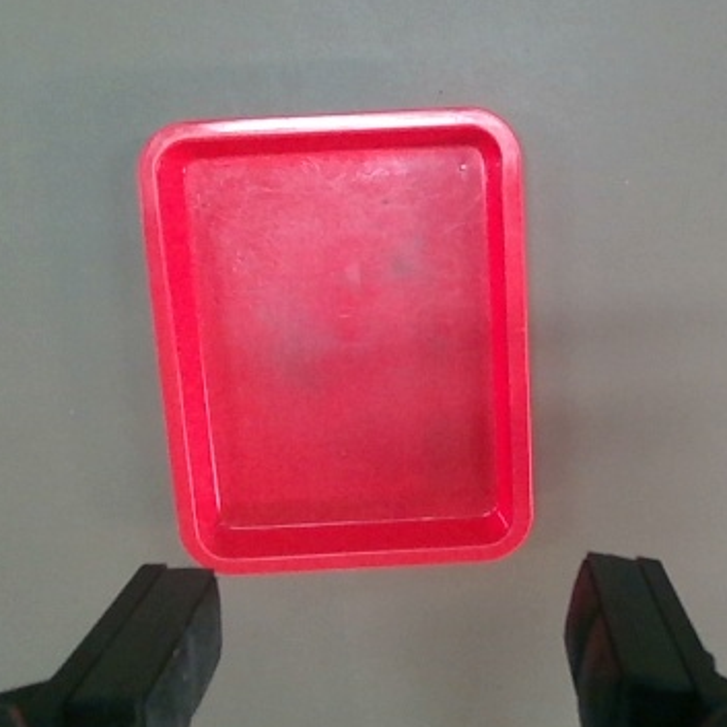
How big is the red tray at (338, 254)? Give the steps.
Actual span ≈ 33.0 cm
Opposite edges: (327, 115), (349, 564)
Apparent span = √((349 - 327)² + (564 - 115)²) = 450 px
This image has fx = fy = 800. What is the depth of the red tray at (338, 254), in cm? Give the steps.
Depth = focal length × actual span / apparent span = 800 × 33.0 / 450 = 58.7 cm
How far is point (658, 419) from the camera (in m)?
0.616
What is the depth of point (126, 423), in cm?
60.8
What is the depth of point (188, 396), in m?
0.582
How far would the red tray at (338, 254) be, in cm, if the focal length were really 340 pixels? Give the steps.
Depth = focal length × actual span / apparent span = 340 × 33.0 / 450 = 24.9 cm
